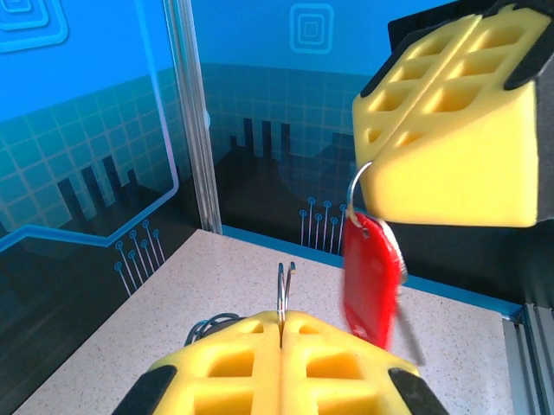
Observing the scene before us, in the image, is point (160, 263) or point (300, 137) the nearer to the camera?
point (300, 137)

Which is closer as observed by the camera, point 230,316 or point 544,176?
point 544,176

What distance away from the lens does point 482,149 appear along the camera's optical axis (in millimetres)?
74

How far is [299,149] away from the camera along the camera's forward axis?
0.700 metres

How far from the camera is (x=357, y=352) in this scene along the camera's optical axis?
6.9cm

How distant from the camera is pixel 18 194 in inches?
18.06

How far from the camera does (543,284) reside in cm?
63.7

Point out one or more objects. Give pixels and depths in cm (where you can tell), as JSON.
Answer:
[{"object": "red-headed key", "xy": [372, 281], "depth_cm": 8.9}, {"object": "silver wire ring", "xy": [286, 287]}, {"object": "aluminium post", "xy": [190, 113], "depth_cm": 72.8}]

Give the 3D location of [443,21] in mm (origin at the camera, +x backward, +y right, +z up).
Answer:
(-121, 60, 67)

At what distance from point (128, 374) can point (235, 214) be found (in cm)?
43.4

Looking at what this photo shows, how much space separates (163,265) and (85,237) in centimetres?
22.9

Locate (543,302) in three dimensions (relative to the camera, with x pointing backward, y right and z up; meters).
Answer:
(-0.656, 0.524, -0.188)

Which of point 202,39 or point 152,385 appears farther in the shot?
point 202,39

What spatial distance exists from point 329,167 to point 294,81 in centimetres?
18.2

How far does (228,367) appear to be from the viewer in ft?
0.238

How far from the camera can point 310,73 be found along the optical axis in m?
0.607

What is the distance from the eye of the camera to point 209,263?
2.558ft

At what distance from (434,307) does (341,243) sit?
0.247 meters
